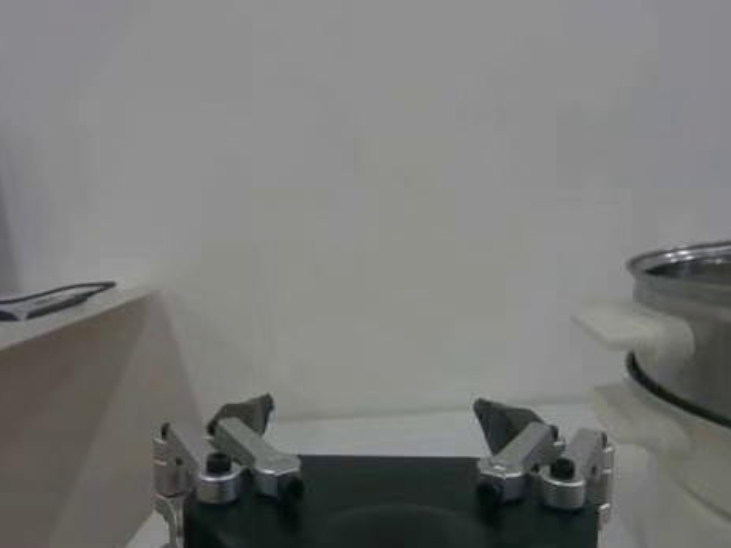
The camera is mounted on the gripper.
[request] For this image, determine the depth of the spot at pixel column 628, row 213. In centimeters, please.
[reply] Approx. 64.7 centimeters
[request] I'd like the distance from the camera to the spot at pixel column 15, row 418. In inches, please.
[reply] Approx. 29.6 inches
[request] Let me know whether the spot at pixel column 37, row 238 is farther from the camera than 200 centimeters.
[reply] Nope
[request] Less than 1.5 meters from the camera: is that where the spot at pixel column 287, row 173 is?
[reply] Yep
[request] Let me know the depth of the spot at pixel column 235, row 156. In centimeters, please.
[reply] Approx. 67.4 centimeters
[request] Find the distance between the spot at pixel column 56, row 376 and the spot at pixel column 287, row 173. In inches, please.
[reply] Approx. 17.6 inches
